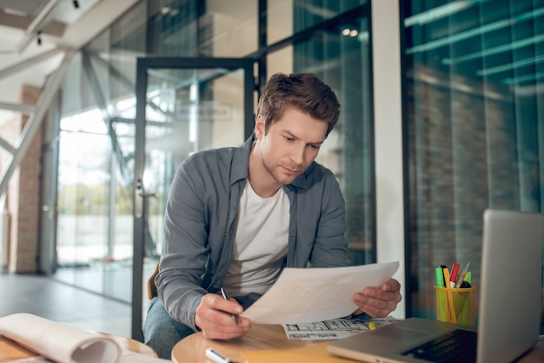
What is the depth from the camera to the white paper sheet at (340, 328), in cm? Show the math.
Edge pixels: (285, 334), (398, 319)
Physical span across the line of sight ≈ 24.3 cm
Apparent span = √((398 − 285)² + (334 − 319)²) = 114 px
Focal length ≈ 480 px
Depth = focal length × physical span / apparent span = 480 × 24.3 / 114 = 102.3 cm
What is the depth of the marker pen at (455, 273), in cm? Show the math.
Edge pixels: (456, 262), (451, 287)
Physical span across the line of sight ≈ 6.2 cm
Apparent span = √((456 − 451)² + (287 − 262)²) = 25 px
Depth = focal length × physical span / apparent span = 480 × 6.2 / 25 = 119.0 cm
